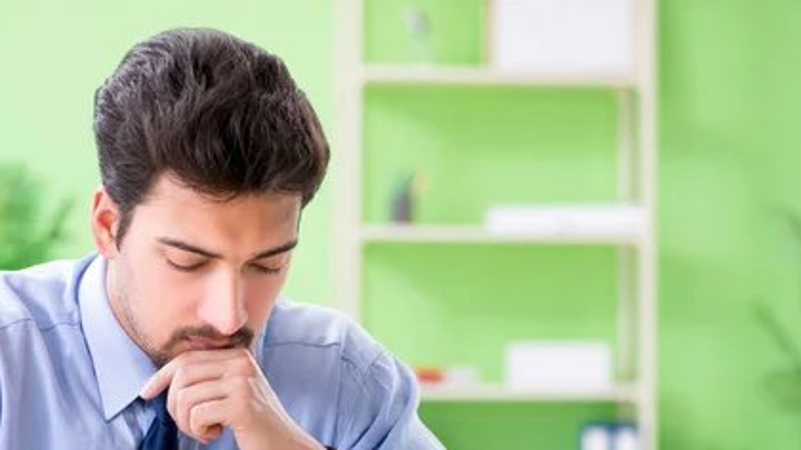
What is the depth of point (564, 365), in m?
7.001
